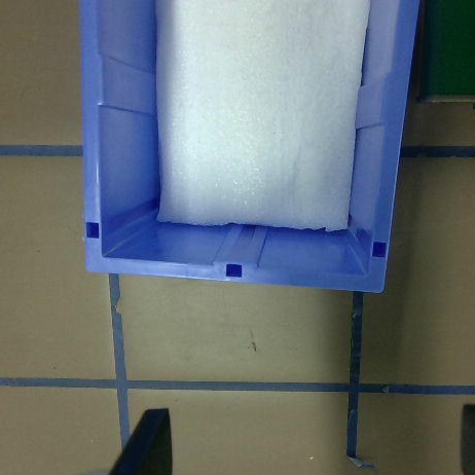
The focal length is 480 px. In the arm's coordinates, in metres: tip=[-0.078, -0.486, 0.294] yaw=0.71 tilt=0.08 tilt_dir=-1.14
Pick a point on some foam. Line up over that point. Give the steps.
Foam: pixel (259, 76)
Going straight down, the gripper lands at: (300, 290)
Gap right in the image ≈ -0.028 m
Gap up in the image ≈ 0.151 m
Image right, in the arm's axes = (cos(yaw), sin(yaw)) = (cos(0.71), sin(0.71)) = (0.758, 0.652)
Image up, in the arm's axes = (-sin(yaw), cos(yaw)) = (-0.652, 0.758)
Move = gap right × image right + gap up × image up = -0.028 × (0.758, 0.652) + 0.151 × (-0.652, 0.758) = (-0.120, 0.096) m
Target = tip + move = (-0.078, -0.486) + (-0.120, 0.096) = (-0.198, -0.390) m
Distance to move = √((-0.120)² + 0.096²) = 0.154 m
Lined up to begin with (within 0.02 m)? 0.154 ≥ 0.02, so no
